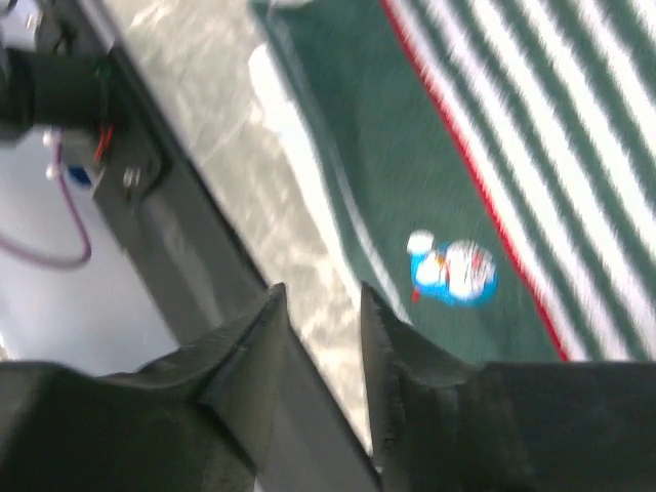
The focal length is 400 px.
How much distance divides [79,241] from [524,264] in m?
0.428

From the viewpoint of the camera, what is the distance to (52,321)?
19.41 inches

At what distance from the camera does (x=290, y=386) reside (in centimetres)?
30.7

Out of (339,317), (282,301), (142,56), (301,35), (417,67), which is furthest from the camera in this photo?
(142,56)

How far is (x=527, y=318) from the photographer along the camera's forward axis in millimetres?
205

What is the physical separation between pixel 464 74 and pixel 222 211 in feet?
0.649

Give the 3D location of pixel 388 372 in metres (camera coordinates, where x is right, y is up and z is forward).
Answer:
(0.009, -0.023, 0.072)

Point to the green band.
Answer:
(410, 196)

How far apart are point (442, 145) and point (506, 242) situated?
60 millimetres

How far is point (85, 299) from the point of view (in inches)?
17.33

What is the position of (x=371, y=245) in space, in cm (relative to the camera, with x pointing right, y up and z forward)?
(2.2, -0.1, 24.7)

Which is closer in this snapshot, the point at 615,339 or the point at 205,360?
the point at 205,360

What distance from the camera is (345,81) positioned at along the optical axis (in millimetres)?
234

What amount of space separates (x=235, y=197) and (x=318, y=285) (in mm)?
93

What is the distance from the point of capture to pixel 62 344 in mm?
491

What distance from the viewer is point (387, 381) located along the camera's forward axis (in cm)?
6.6

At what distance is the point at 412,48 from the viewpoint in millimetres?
210

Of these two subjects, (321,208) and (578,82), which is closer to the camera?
(578,82)
